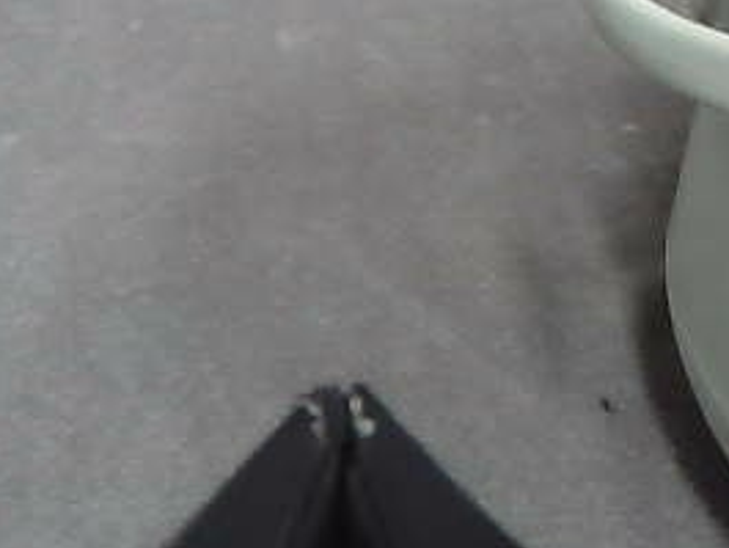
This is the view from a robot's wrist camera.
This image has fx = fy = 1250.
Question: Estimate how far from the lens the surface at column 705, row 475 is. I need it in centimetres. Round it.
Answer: approx. 29 centimetres

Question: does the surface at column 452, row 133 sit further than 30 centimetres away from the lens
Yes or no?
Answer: yes

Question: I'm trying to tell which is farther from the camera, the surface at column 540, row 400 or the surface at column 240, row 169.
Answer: the surface at column 240, row 169

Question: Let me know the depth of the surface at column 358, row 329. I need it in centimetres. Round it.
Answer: approx. 33 centimetres

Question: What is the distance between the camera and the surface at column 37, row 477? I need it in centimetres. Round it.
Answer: approx. 29 centimetres

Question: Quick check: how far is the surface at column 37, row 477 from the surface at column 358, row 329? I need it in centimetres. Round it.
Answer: approx. 9 centimetres

